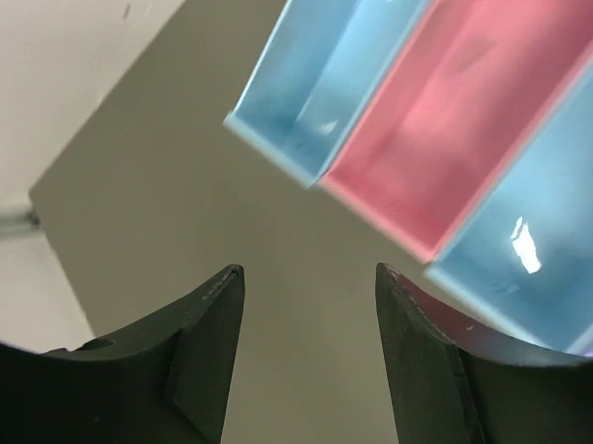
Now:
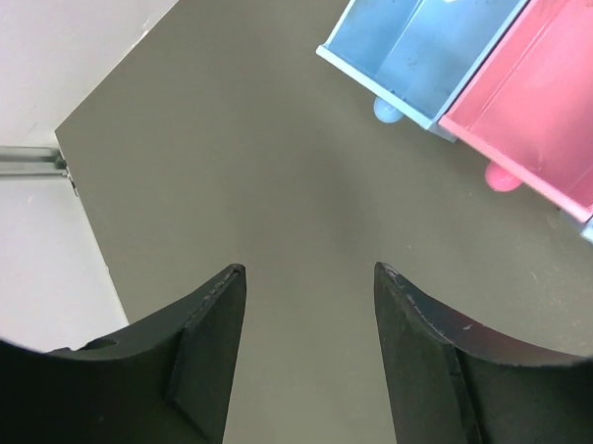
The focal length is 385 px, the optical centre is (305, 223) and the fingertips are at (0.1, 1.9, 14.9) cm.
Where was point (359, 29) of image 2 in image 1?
[267, 98]
